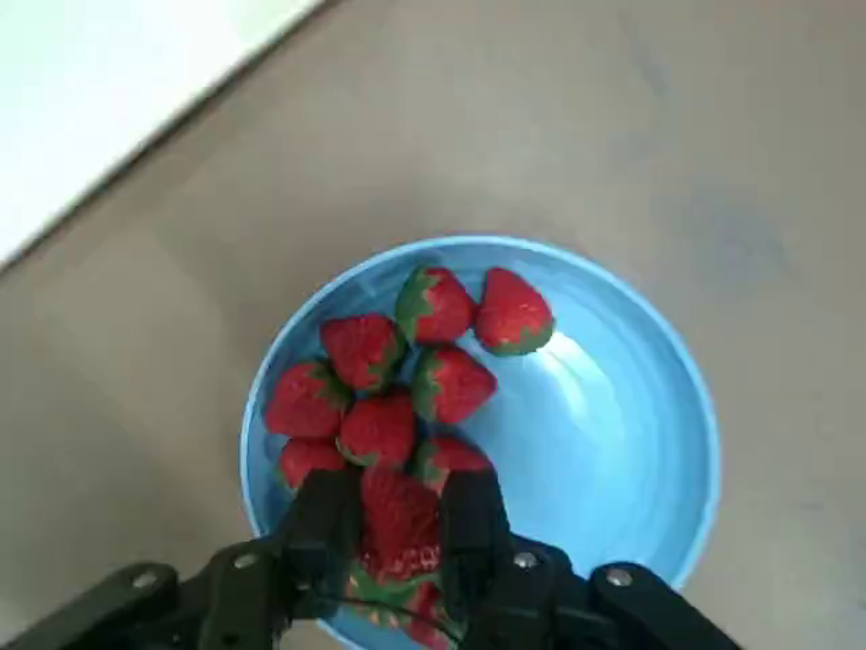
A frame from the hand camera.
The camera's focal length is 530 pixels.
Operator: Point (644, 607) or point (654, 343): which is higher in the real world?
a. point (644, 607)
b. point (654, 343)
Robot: a
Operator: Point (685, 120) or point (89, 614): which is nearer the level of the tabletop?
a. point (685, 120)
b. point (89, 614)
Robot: a
